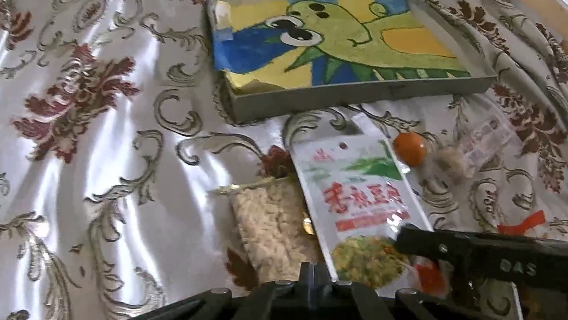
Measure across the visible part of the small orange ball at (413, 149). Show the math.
Physical size ~ 3.4 cm
Endpoints: (397, 136), (424, 159)
Size in pixels = sqrt((424 - 397)**2 + (159 - 136)**2) = 35 px
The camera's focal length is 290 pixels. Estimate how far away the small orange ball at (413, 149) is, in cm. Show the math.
Depth = focal length * physical size / size in pixels = 290 * 3.4 / 35 = 28.2 cm
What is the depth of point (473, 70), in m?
0.35
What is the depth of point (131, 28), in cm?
28.6
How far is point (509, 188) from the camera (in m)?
0.28
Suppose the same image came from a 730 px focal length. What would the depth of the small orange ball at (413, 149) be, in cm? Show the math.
Depth = focal length * physical size / size in pixels = 730 * 3.4 / 35 = 70.9 cm
